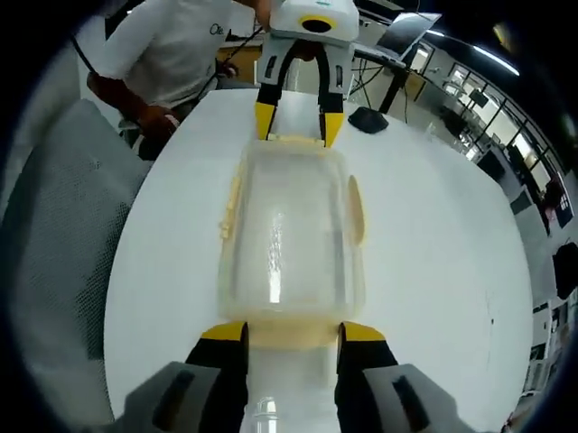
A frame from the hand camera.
Along the camera's viewing axis, the surface at column 411, row 340 is 15.6 centimeters out.
For the surface at column 386, row 194 versus the surface at column 212, row 316, the deeper object is the surface at column 386, row 194.
In this photo, of the surface at column 203, row 122 and the surface at column 256, row 213, the one closer to the camera is the surface at column 256, row 213.
The surface at column 330, row 117 lies at a distance from the surface at column 256, row 213 of about 12.9 centimeters.
Measured in 3D, the distance from the surface at column 342, row 75 to the surface at column 212, row 316 is 26.9 centimeters.
Measured from the camera, the surface at column 330, row 117 is 17.4 centimeters away.
